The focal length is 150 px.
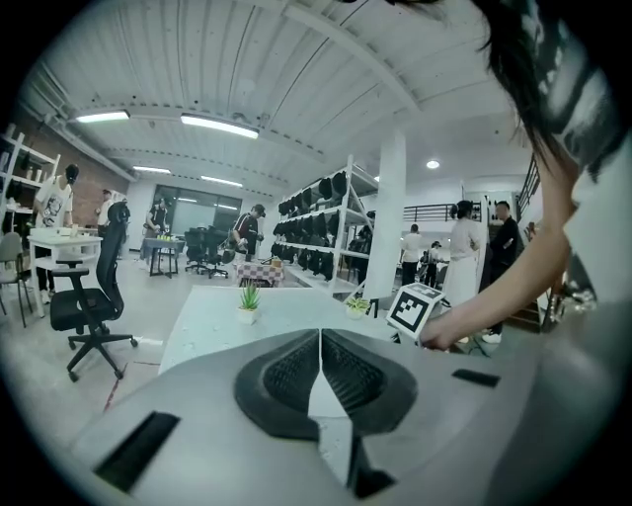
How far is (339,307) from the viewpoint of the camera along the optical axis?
0.628 meters

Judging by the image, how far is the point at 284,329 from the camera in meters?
0.391

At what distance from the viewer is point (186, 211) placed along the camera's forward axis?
389.7 centimetres

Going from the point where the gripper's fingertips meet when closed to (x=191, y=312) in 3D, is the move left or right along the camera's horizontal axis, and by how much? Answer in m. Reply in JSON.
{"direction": "left", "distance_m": 0.379}

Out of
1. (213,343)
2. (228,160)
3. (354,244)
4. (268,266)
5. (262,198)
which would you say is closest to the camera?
(213,343)

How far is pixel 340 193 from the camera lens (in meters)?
1.400

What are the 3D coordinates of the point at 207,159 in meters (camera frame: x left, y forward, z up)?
(2.873, 3.017, 2.475)

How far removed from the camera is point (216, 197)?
4370mm

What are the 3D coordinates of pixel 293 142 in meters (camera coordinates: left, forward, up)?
(0.428, 2.357, 2.038)

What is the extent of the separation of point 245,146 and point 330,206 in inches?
100.42

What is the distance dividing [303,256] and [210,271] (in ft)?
8.736

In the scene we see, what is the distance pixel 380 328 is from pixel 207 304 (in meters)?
0.602

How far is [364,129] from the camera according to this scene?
186.6 cm

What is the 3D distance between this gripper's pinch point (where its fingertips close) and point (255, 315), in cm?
35.5

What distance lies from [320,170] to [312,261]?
2748mm

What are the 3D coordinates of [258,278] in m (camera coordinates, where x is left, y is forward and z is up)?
(0.814, 1.968, -0.344)

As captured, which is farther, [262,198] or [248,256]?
[262,198]

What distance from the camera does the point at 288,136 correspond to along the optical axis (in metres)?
2.273

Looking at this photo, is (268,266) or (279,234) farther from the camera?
(279,234)

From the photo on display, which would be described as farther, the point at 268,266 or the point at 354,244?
the point at 268,266

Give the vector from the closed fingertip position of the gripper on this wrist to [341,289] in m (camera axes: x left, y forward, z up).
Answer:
(-0.257, 1.491, -0.340)

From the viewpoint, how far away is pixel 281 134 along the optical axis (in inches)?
87.30

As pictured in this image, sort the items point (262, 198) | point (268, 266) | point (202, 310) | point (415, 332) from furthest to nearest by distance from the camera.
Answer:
point (262, 198)
point (268, 266)
point (202, 310)
point (415, 332)

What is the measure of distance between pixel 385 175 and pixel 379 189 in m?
0.180

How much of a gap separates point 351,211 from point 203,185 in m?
5.263

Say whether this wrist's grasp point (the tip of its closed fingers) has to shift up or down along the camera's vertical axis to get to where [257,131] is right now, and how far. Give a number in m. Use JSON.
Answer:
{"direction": "up", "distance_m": 1.813}

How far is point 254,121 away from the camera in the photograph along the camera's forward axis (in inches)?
72.64
